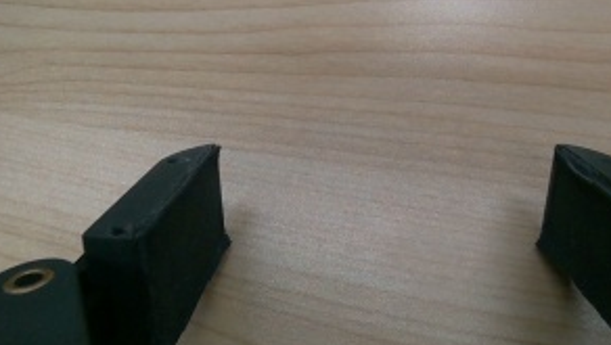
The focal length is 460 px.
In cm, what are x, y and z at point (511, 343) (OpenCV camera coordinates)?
(4.5, 3.7, 9.6)

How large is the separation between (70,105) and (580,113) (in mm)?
142

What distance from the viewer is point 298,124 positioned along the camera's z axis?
0.12m

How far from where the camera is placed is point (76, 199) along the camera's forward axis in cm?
11.8

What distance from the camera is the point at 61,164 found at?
0.12 m

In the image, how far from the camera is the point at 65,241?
11.3 cm

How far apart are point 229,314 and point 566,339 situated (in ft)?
0.24

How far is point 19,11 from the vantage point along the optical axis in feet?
0.48

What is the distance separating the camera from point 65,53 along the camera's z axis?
0.14 metres

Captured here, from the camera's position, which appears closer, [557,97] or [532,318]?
[532,318]

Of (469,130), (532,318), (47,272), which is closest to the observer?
(47,272)

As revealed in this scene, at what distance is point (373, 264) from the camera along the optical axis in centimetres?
10.6

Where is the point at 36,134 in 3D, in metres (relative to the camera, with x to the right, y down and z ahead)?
(-0.071, -0.010, 0.127)

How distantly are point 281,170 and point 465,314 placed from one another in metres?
0.06

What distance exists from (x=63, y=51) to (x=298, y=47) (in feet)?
0.23

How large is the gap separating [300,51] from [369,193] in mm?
50

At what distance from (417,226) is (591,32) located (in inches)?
3.36

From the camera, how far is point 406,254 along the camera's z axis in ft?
0.35

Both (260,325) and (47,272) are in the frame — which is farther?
(260,325)

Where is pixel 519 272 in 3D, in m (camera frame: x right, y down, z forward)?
(0.050, 0.023, 0.102)

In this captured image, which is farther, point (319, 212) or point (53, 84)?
point (53, 84)

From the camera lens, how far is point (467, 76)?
12.6 cm

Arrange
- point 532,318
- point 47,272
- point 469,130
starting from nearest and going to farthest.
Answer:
point 47,272 → point 532,318 → point 469,130
